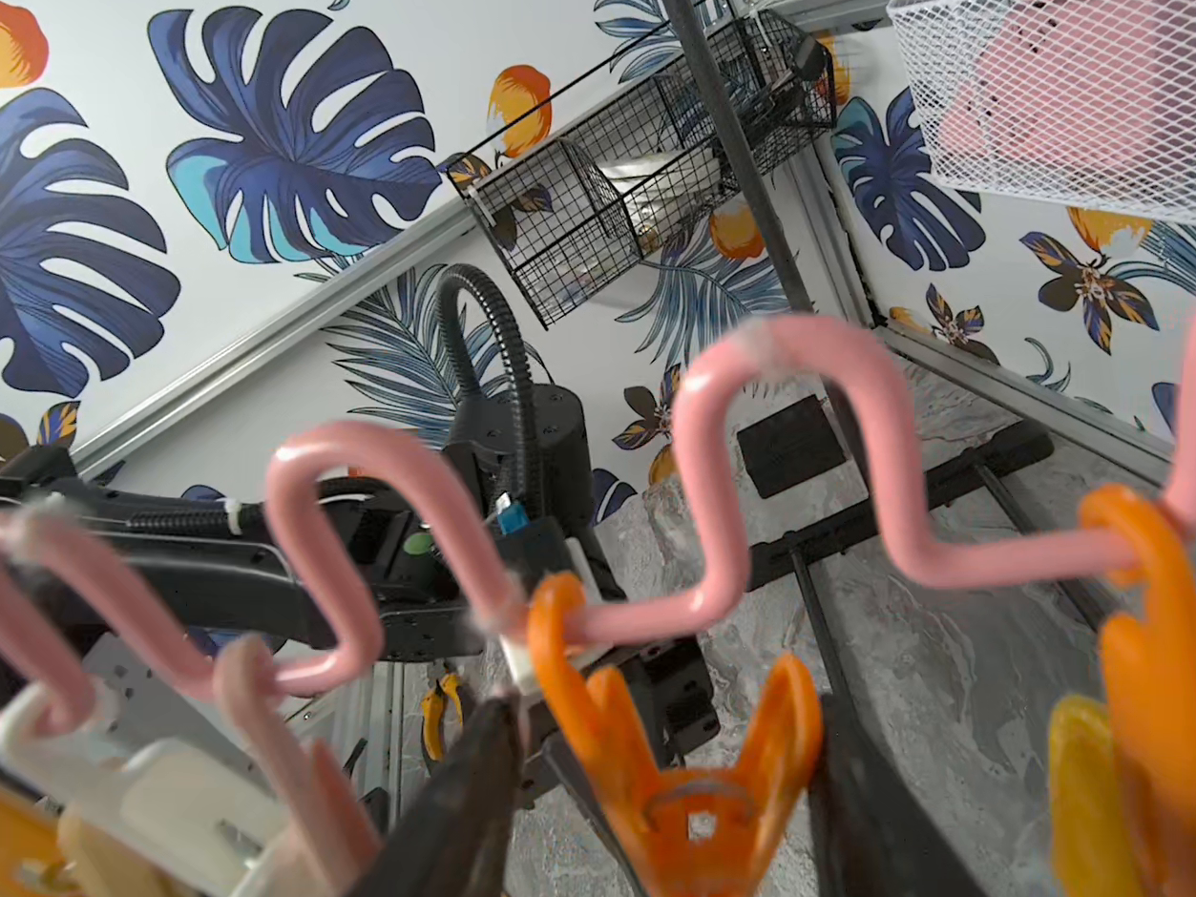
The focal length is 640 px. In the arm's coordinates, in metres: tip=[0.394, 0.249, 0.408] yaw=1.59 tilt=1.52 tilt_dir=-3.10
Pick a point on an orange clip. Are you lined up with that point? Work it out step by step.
Orange clip: pixel (702, 877)
Spot straight below the gripper: (669, 736)
Gap right in the image ~ -0.002 m
Gap up in the image ~ -0.009 m
Image right, in the arm's axes = (cos(yaw), sin(yaw)) = (cos(1.59), sin(1.59)) = (-0.019, 1.000)
Image up, in the arm's axes = (-sin(yaw), cos(yaw)) = (-1.000, -0.019)
Move = gap right * image right + gap up * image up = -0.002 * (-0.019, 1.000) + (-0.009) * (-1.000, -0.019) = (0.009, -0.002) m
Target = tip + move = (0.394, 0.249) + (0.009, -0.002) = (0.403, 0.247) m
Distance to move = sqrt(0.009**2 + (-0.002)**2) = 0.009 m
Lined up (within 0.02 m)? 0.009 < 0.02, so yes
